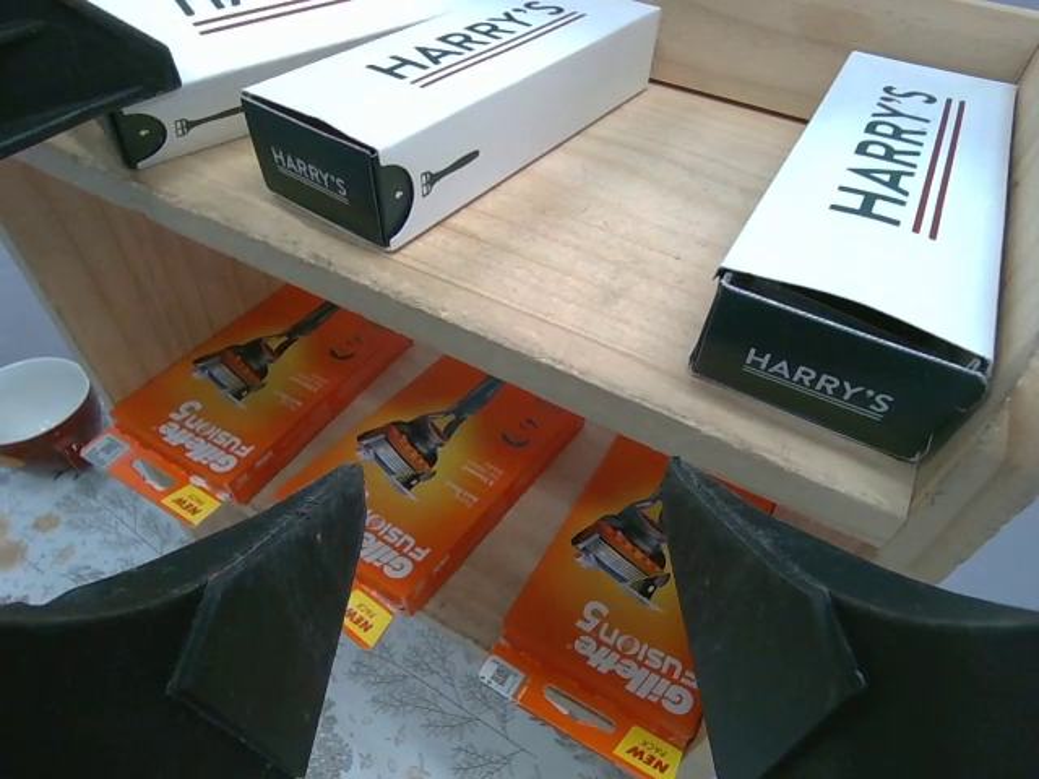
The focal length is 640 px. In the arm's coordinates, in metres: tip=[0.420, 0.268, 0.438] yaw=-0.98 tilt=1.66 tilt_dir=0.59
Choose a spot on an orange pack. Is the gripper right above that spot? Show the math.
Orange pack: at (452, 450)
Going straight down, the gripper lands at: (514, 478)
Offset right in the image ≈ -0.032 m
Offset up in the image ≈ 0.157 m
Image right, in the arm's axes = (cos(yaw), sin(yaw)) = (cos(-0.98), sin(-0.98)) = (0.557, -0.830)
Image up, in the arm's axes = (-sin(yaw), cos(yaw)) = (0.830, 0.557)
Move = offset right * image right + offset up * image up = -0.032 * (0.557, -0.830) + 0.157 * (0.830, 0.557) = (0.112, 0.114) m
New position = tip + move = (0.420, 0.268) + (0.112, 0.114) = (0.532, 0.382) m
Length of the move = sqrt(0.112^2 + 0.114^2) = 0.160 m
Lined up (within 0.02 m)? 0.160 >= 0.02, so no
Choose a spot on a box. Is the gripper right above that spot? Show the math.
Box: at (853, 315)
Going straight down, the gripper lands at: (514, 478)
Offset right in the image ≈ 0.069 m
Offset up in the image ≈ 0.015 m
Image right, in the arm's axes = (cos(yaw), sin(yaw)) = (cos(-0.98), sin(-0.98)) = (0.557, -0.830)
Image up, in the arm's axes = (-sin(yaw), cos(yaw)) = (0.830, 0.557)
Move = offset right * image right + offset up * image up = 0.069 * (0.557, -0.830) + 0.015 * (0.830, 0.557) = (0.051, -0.049) m
New position = tip + move = (0.420, 0.268) + (0.051, -0.049) = (0.471, 0.219) m
Length of the move = sqrt(0.051^2 + (-0.049)^2) = 0.071 m
Lined up (within 0.02 m)? 0.071 >= 0.02, so no
